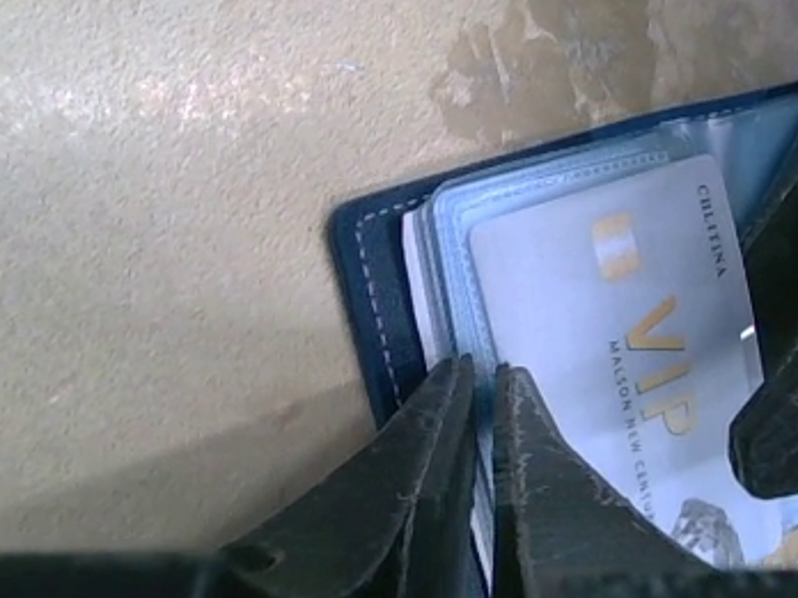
left or right of the jaws: the card holder at (748, 129) Answer: Right.
left or right of the jaws: the pale VIP card at (615, 294) Answer: Right.
How deep is the pale VIP card at (615, 294) relative to the fingertips, in the gripper's pointing direction? [millimeters] No need to be exact. Answer: About 19 mm.
What forward advance puts the fingertips level with the card holder at (748, 129)? [millimeters] No need to be exact. Answer: About 55 mm.
